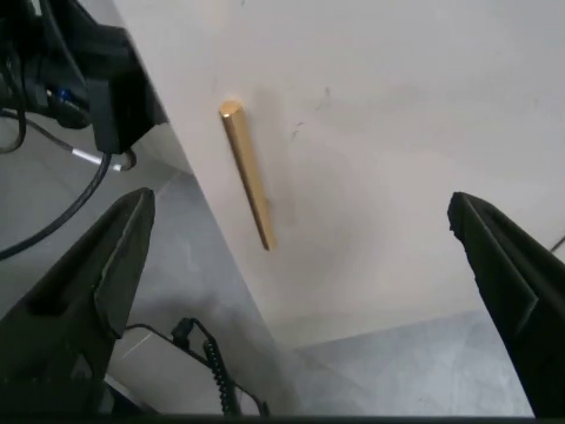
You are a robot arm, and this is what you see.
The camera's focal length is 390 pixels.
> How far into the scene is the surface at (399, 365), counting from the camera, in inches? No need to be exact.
30 in
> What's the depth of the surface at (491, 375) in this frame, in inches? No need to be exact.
29 in
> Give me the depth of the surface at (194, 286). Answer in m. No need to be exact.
0.91 m
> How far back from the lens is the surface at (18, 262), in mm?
798 mm
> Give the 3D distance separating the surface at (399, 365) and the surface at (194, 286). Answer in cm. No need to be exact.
48 cm
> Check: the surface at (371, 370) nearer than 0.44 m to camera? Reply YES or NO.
NO
